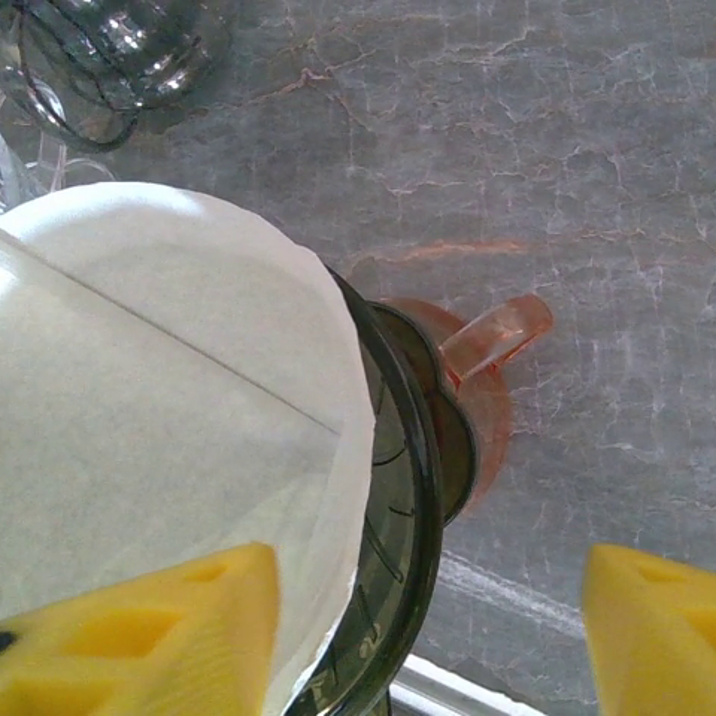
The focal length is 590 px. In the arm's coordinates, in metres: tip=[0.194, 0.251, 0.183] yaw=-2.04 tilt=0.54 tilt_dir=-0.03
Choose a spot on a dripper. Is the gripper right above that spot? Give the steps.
Dripper: at (409, 478)
Going straight down, the gripper lands at: (443, 556)
Gap right in the image ~ -0.006 m
Gap up in the image ~ 0.012 m
Image right, in the arm's axes = (cos(yaw), sin(yaw)) = (cos(-2.04), sin(-2.04)) = (-0.452, -0.892)
Image up, in the arm's axes = (-sin(yaw), cos(yaw)) = (0.892, -0.452)
Move = gap right * image right + gap up * image up = -0.006 * (-0.452, -0.892) + 0.012 * (0.892, -0.452) = (0.013, 0.000) m
Goal = tip + move = (0.194, 0.251) + (0.013, 0.000) = (0.207, 0.251) m
Length of the move = sqrt(0.013**2 + 0.000**2) = 0.013 m
Lined up (within 0.02 m)? 0.013 < 0.02, so yes
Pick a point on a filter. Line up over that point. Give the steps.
Filter: at (140, 388)
Going straight down, the gripper lands at: (443, 556)
Gap right in the image ~ -0.055 m
Gap up in the image ~ 0.028 m
Image right, in the arm's axes = (cos(yaw), sin(yaw)) = (cos(-2.04), sin(-2.04)) = (-0.452, -0.892)
Image up, in the arm's axes = (-sin(yaw), cos(yaw)) = (0.892, -0.452)
Move = gap right * image right + gap up * image up = -0.055 * (-0.452, -0.892) + 0.028 * (0.892, -0.452) = (0.050, 0.036) m
Goal = tip + move = (0.194, 0.251) + (0.050, 0.036) = (0.244, 0.287) m
Length of the move = sqrt(0.050**2 + 0.036**2) = 0.062 m
Lined up before the move (within 0.02 m)? 0.062 >= 0.02, so no
